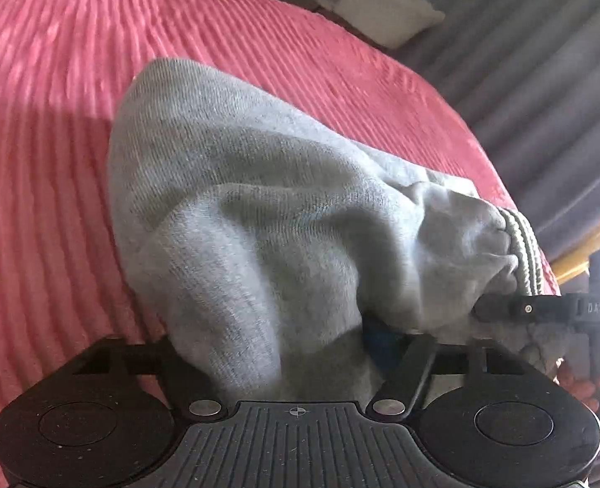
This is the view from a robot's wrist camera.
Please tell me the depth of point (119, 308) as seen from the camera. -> Roughly 0.115 m.
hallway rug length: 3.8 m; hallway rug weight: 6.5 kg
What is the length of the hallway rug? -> 3.8 m
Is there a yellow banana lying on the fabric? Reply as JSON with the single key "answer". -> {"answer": "no"}
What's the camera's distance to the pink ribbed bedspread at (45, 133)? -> 0.125 m.
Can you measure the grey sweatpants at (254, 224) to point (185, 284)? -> Somewhere around 0.031 m.
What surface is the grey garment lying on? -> It is lying on a pinkish-red ribbed cover.
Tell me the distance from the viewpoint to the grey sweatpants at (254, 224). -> Close to 0.101 m.
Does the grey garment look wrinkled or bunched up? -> Yes, it does.
